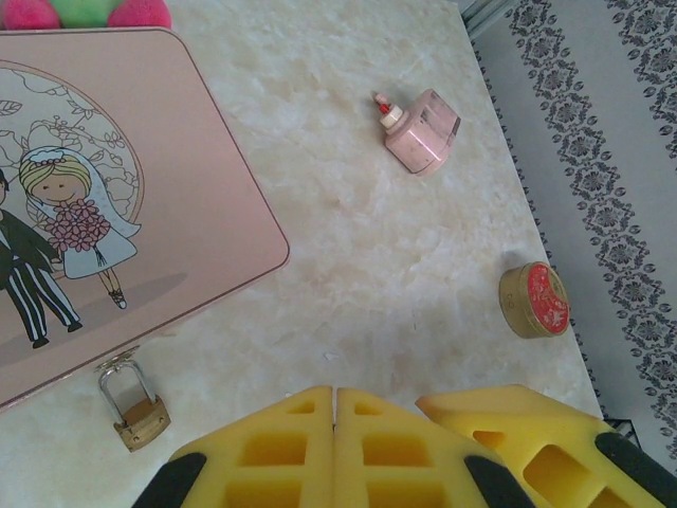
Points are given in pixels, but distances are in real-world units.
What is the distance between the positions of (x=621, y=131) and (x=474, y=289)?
349 mm

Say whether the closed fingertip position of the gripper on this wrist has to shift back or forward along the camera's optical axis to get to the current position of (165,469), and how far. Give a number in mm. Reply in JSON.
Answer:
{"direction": "back", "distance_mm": 34}

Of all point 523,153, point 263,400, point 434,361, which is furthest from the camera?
point 523,153

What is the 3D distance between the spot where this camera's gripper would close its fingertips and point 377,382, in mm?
315

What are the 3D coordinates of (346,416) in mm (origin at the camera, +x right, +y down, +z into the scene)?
(3, 29, 77)

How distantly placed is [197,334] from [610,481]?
0.917 ft

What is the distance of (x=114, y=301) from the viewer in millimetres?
211

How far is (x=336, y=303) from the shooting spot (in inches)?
15.52

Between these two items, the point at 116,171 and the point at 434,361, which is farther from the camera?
the point at 434,361

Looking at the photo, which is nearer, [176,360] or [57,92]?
[57,92]

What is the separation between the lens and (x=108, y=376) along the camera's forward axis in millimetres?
268

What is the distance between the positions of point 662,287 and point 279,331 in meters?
0.571

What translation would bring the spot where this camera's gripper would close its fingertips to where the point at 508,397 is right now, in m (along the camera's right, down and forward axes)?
(0.044, 0.001, 0.010)

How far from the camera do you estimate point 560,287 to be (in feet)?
1.832

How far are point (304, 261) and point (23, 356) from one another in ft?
0.770

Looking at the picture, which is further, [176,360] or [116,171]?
[176,360]

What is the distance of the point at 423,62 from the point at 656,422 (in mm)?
633

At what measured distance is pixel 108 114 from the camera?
235 millimetres

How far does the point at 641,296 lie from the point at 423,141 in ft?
1.414

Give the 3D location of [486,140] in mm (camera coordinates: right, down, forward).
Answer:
(237, -179, 635)

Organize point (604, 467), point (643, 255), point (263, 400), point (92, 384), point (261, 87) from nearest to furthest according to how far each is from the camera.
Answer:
1. point (604, 467)
2. point (92, 384)
3. point (263, 400)
4. point (261, 87)
5. point (643, 255)

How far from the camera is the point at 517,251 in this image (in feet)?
1.964

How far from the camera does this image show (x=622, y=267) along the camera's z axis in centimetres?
62.5

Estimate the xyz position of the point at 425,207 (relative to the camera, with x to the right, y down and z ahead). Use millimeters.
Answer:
(115, -60, 507)

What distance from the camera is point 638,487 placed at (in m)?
0.083

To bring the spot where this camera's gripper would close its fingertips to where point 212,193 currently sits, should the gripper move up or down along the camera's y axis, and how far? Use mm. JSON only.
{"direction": "up", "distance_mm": 74}

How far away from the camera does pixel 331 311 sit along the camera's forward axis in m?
0.388
